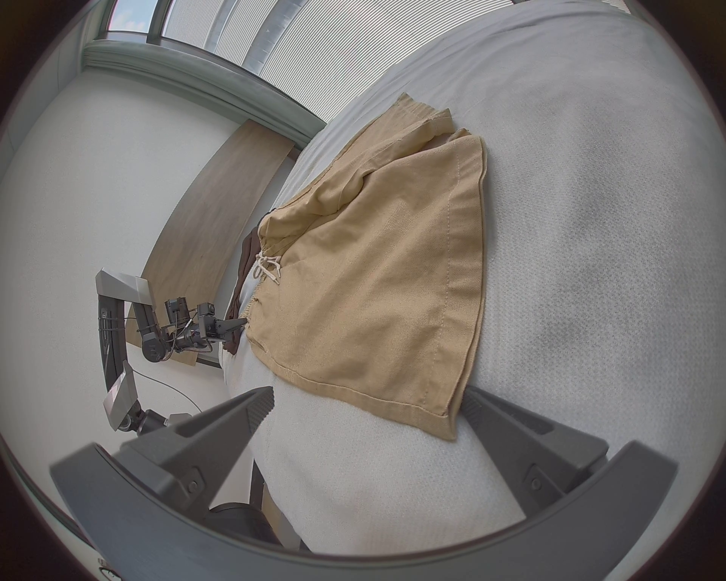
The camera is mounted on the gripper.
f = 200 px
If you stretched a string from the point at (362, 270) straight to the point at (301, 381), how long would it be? Around 12.5 centimetres
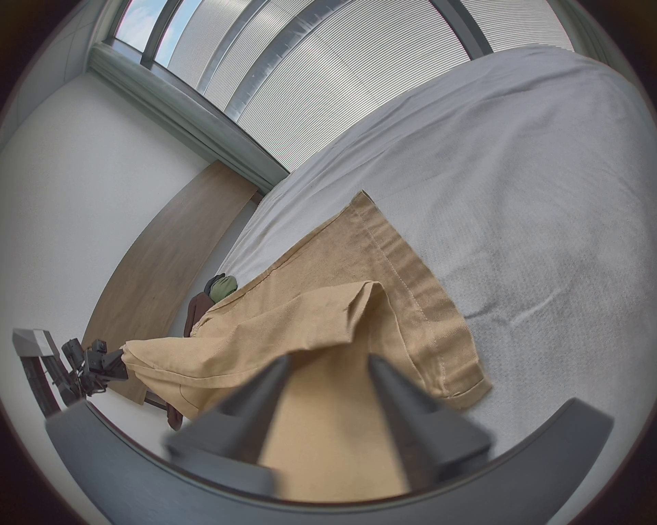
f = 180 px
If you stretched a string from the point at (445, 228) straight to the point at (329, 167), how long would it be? Around 43.2 centimetres
